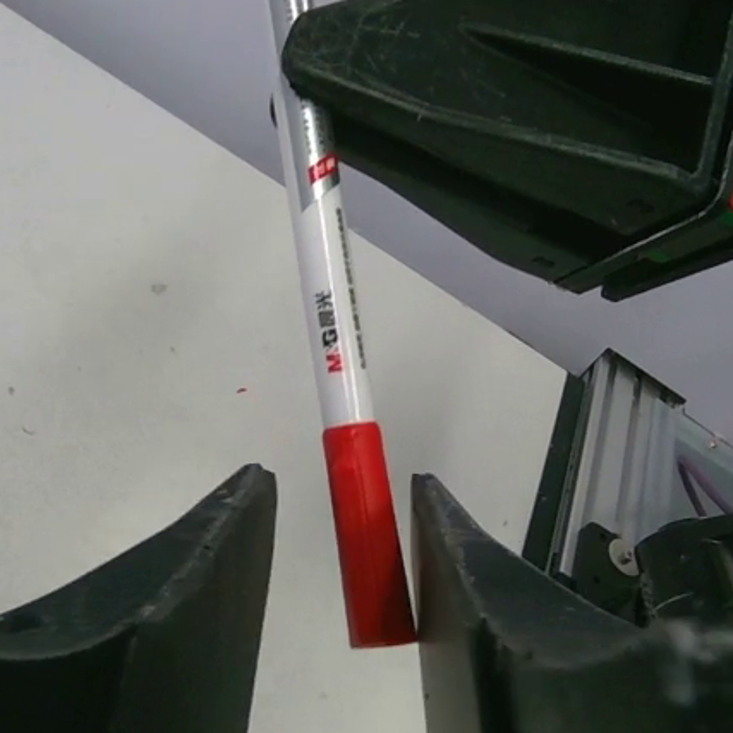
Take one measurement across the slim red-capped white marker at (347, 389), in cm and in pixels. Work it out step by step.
Actual size ~ 10.0 cm
Endpoints: (307, 101), (383, 644)
Apparent size = sqrt((383 - 307)**2 + (644 - 101)**2) = 548 px
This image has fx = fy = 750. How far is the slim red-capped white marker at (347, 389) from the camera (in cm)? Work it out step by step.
Distance from the camera = focal length * actual size / apparent size = 750 * 10.0 / 548 = 13.7 cm
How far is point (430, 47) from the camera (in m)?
0.14
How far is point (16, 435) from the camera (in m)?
0.42
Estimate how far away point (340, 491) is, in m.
0.13
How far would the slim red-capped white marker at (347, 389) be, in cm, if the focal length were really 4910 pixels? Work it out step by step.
Distance from the camera = focal length * actual size / apparent size = 4910 * 10.0 / 548 = 89.6 cm
